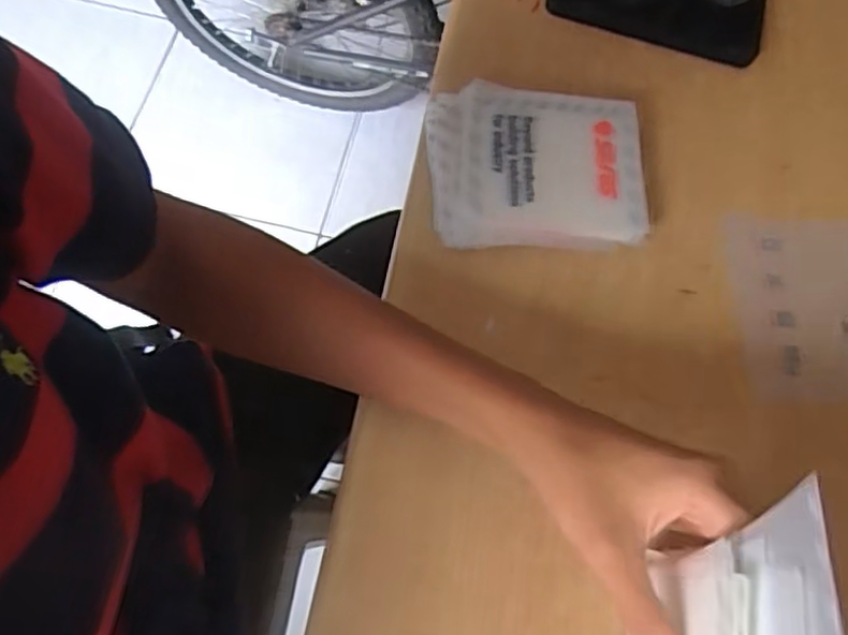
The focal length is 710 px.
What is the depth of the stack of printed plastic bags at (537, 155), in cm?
45.1
